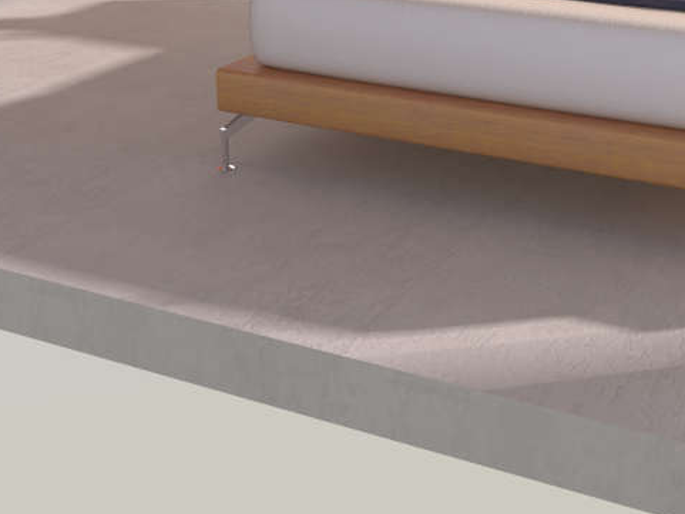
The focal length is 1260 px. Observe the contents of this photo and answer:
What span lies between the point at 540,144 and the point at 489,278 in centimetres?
42

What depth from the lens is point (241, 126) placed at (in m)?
3.74

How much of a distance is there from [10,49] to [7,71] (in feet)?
1.14

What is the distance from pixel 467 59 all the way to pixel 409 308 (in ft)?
2.50

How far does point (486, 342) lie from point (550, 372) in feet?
0.59

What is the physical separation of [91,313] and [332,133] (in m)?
1.31

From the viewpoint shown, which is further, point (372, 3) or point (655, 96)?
point (372, 3)

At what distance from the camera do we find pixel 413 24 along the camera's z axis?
3.34 meters

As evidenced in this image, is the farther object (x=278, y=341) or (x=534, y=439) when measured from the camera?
(x=278, y=341)

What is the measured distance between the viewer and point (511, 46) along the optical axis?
3.22m

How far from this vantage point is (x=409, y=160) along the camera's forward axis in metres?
3.85

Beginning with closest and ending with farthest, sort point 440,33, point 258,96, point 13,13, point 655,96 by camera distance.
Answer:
1. point 655,96
2. point 440,33
3. point 258,96
4. point 13,13

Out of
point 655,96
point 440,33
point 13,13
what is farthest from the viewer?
point 13,13

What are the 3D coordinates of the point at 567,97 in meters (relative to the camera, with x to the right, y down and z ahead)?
(0.57, -0.41, 3.20)

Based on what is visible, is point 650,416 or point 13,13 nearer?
point 650,416

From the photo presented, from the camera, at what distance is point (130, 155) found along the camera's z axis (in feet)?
12.8

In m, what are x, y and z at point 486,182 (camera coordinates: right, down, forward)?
(0.42, -0.22, 3.66)

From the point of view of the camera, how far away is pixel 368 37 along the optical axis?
342cm

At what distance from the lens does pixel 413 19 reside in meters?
3.34

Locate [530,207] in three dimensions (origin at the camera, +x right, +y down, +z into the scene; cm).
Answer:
(52, -14, 348)

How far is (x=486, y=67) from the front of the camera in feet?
10.8

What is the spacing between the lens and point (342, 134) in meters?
4.08

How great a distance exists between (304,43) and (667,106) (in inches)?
41.1
